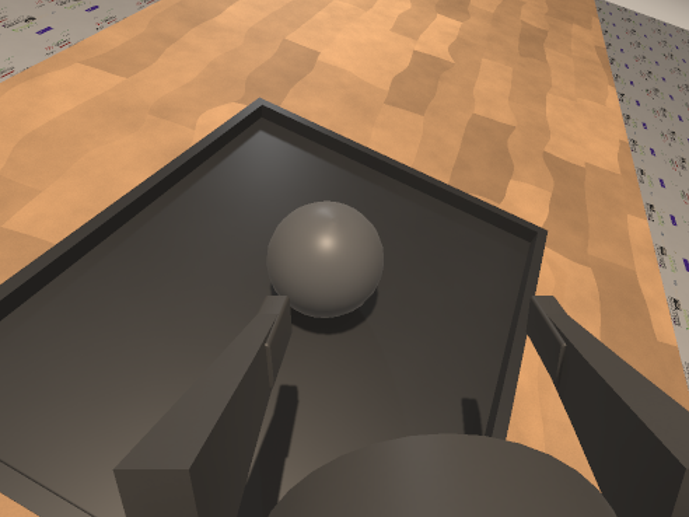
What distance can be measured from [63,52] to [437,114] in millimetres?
344

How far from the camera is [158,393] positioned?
23.6 cm

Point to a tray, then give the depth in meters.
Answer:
(195,286), 0.276 meters

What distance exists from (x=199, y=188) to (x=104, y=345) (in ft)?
0.409

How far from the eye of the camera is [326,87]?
44.4 centimetres

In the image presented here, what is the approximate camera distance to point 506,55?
0.578 m

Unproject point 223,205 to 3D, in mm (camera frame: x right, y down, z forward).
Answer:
(-83, -38, 319)

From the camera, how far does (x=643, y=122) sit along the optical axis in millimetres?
2296

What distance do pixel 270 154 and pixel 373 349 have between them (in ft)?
0.596

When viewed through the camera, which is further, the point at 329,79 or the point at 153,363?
the point at 329,79

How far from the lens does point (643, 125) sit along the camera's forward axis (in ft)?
7.463

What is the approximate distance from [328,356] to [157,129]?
231 mm

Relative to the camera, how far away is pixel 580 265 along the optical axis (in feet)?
1.142

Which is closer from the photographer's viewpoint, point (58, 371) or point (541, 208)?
point (58, 371)

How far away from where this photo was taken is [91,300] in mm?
260

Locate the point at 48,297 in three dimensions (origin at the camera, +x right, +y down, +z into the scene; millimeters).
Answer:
(-157, 20, 258)

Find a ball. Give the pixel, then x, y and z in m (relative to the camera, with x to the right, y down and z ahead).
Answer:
(325, 259), at (-0.009, 0.000, 0.229)

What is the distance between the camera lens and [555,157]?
1.447 ft

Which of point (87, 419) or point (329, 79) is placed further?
point (329, 79)
